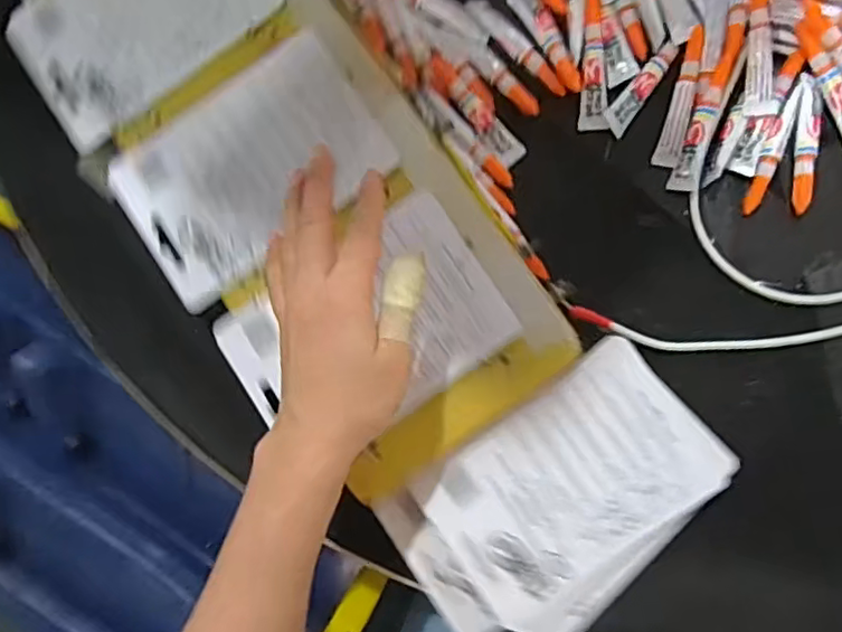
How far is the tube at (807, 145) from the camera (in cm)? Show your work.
Endpoints: (814, 78), (798, 216)
True size ~ 8.8 cm
Size in the image = sqrt((814 - 798)**2 + (216 - 78)**2) = 139 px
Focal length ~ 670 px
Depth = focal length * true size / size in the image = 670 * 8.8 / 139 = 42.4 cm
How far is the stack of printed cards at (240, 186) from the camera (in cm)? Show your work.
Endpoints: (146, 245), (360, 96)
True size ~ 16.7 cm
Size in the image = sqrt((360 - 146)**2 + (245 - 96)**2) = 261 px
Depth = focal length * true size / size in the image = 670 * 16.7 / 261 = 42.9 cm
